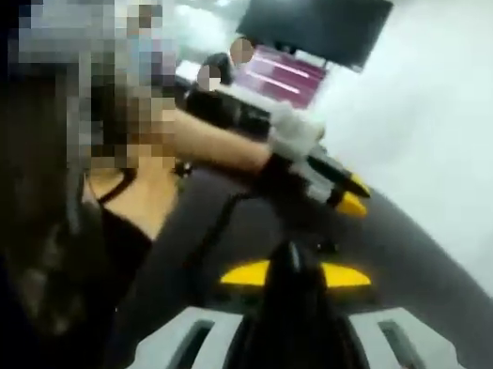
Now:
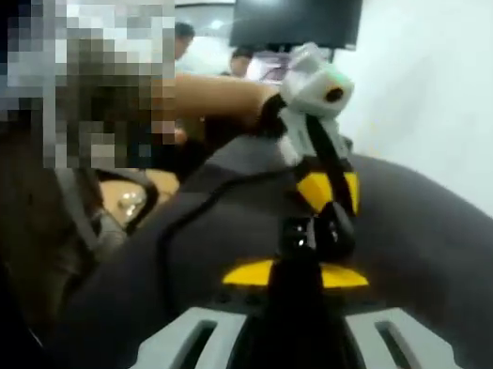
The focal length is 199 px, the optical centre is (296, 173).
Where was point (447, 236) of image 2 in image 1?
[413, 270]
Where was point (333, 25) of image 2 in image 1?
[347, 43]
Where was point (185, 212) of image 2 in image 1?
[201, 232]
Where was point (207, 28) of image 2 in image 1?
[213, 4]
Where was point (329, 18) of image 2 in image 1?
[344, 34]
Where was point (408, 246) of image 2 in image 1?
[385, 277]
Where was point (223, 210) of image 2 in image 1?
[237, 232]
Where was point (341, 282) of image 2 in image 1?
on the gripper
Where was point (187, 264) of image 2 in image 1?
on the gripper
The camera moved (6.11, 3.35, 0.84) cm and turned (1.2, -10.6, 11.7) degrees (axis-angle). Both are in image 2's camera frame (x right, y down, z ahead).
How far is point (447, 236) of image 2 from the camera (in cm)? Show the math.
Match in image 1: (413, 270)
Lens distortion: too large to triangulate
Estimated depth ≈ 21.2 cm
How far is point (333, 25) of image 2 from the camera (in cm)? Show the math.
Match in image 1: (347, 43)
Lens distortion: too large to triangulate
Estimated depth ≈ 58.2 cm
